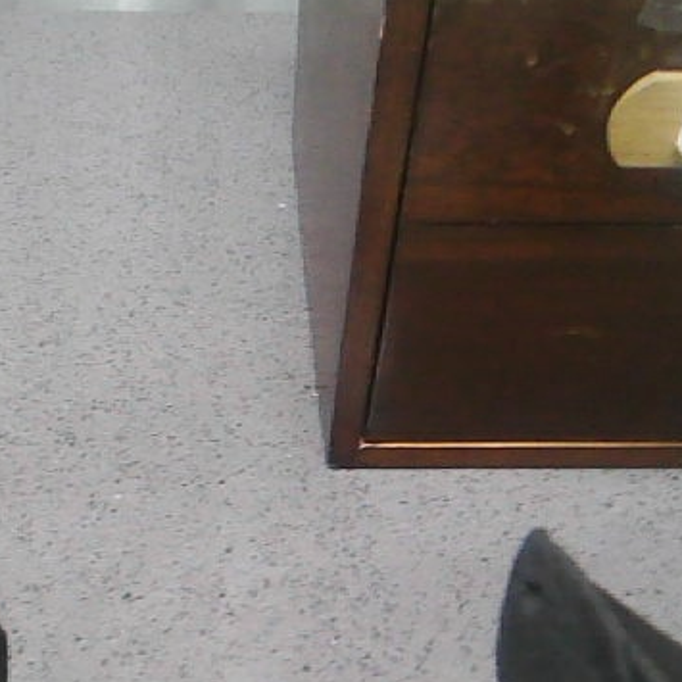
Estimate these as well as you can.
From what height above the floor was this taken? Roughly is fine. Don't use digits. Two hundred eighty millimetres
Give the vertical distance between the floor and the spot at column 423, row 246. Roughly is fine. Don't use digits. One hundred five millimetres
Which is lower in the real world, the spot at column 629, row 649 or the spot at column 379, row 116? The spot at column 379, row 116
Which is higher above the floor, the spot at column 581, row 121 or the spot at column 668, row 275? The spot at column 581, row 121
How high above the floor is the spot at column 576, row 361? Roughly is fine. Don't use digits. Fifty-seven millimetres
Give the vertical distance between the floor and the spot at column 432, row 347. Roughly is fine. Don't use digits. Sixty-three millimetres
